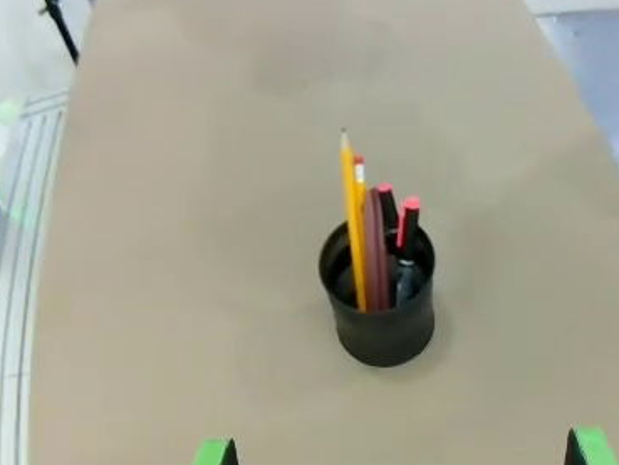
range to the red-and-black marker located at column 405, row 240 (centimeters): 43.8
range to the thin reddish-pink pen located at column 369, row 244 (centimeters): 43.4
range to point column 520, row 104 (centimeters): 61.5
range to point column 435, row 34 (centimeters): 70.2
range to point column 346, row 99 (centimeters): 65.8
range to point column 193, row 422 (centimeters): 48.1
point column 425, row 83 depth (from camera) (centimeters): 65.4
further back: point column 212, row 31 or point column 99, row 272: point column 212, row 31
